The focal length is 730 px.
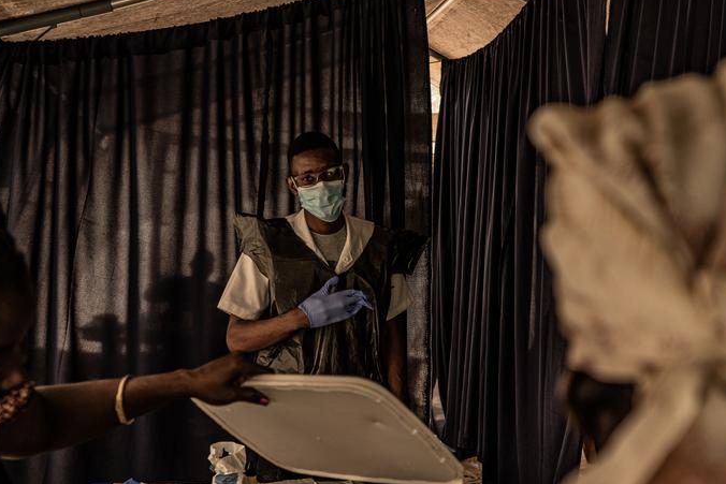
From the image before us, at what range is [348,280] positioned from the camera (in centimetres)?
302

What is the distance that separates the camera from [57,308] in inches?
157

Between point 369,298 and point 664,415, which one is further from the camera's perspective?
point 369,298

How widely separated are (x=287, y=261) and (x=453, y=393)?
3.54 metres

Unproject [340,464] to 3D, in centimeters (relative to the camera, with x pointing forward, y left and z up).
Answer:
(146, 4, -44)

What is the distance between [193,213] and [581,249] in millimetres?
3763

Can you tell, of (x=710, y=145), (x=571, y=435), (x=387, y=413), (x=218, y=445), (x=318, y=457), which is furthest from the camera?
(x=571, y=435)

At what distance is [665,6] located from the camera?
8.53ft

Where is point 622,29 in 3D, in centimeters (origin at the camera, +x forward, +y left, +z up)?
(292, -104, 85)

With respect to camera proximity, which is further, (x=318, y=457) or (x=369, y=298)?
(x=369, y=298)

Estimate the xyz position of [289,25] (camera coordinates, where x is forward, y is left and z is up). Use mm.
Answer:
(3973, 389, 1155)

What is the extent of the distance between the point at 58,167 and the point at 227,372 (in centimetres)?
301

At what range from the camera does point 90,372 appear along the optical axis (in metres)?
3.99

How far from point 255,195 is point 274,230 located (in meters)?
0.97

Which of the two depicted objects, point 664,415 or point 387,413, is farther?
point 387,413

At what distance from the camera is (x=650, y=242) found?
40cm

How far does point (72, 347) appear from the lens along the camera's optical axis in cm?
396

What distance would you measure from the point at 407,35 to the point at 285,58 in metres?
0.73

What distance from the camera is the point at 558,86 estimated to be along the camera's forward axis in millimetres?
4024

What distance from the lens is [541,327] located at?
13.2 ft

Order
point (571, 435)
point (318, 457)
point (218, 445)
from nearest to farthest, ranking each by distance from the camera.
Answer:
1. point (318, 457)
2. point (218, 445)
3. point (571, 435)

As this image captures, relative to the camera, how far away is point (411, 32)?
3621 mm

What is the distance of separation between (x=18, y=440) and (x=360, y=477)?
2.15ft
